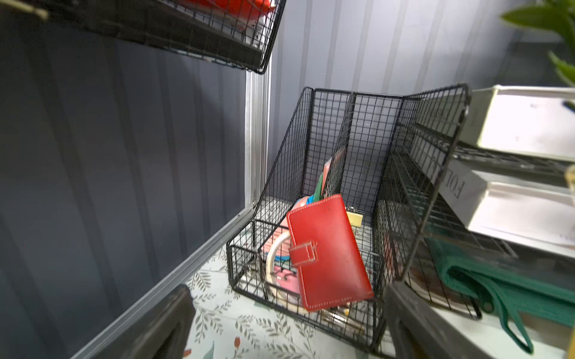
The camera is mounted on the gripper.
Input: What's the sideways correction so the jaws line up with the red wallet? Reply in plain English.
Output: Estimate: 1.6 inches right.
Input: How far past the fingertips, in the pointing direction, is the red wallet? Reply in plain English.
Output: Something like 4.0 inches.
